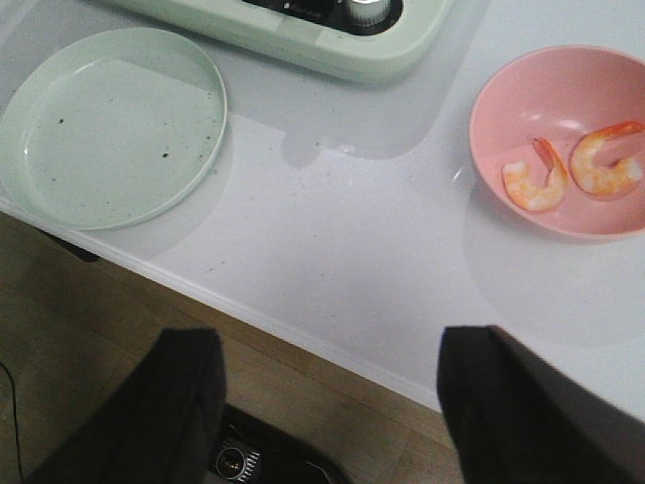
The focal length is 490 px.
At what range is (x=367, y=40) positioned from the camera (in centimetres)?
34.1

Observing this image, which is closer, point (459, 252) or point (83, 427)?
point (83, 427)

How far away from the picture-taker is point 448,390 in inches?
3.94

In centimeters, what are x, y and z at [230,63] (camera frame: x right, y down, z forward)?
(-7.5, -14.1, 42.2)

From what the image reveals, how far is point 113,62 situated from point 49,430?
38.65 inches

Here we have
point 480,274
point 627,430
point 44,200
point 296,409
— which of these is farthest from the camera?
point 296,409

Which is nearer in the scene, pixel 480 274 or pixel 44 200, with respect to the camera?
pixel 480 274

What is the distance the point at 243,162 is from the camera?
0.385 meters

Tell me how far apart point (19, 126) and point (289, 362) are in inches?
31.27

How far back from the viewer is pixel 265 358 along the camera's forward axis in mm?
1096

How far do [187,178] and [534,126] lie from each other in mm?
255

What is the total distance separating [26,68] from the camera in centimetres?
45.2

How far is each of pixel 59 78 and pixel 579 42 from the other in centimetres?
42.8

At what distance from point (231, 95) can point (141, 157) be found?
0.088m

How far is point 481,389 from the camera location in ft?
0.284

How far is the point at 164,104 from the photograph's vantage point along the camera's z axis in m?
0.409

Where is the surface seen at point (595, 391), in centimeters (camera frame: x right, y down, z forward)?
(16.5, 9.7, 30.0)

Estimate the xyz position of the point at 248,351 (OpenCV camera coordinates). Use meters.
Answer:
(-0.157, 0.270, 1.107)

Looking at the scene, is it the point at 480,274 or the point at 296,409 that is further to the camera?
the point at 296,409

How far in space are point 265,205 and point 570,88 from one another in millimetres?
225

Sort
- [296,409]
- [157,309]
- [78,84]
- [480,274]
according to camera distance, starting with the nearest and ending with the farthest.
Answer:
[480,274]
[78,84]
[296,409]
[157,309]

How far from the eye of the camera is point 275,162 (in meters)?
0.382

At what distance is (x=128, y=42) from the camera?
1.401ft
